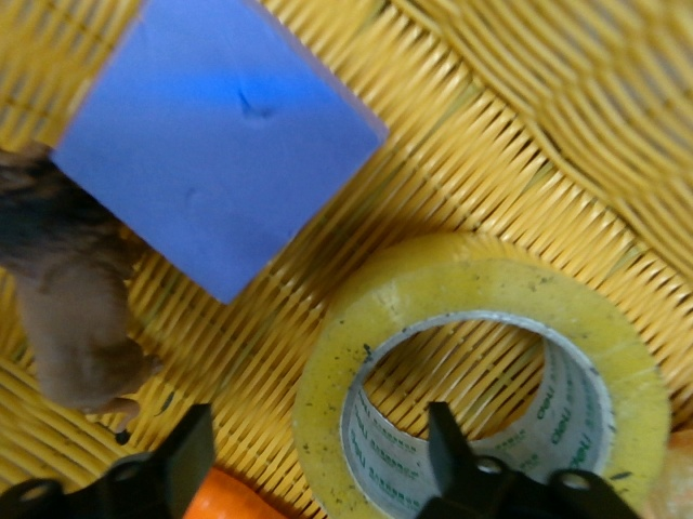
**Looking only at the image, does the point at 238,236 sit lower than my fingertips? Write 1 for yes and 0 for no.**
0.

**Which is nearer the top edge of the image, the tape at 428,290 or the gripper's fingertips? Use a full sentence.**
The tape at 428,290 is closer to the top edge than the gripper's fingertips.

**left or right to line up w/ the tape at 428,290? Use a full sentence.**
To bring the tool in line with the tape at 428,290, nudge it right.

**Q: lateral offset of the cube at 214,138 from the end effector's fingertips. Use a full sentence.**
In the left-right direction, the cube at 214,138 is displaced from the claw by 2.2 cm to the left.

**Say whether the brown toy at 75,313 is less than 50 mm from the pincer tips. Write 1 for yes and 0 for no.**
0

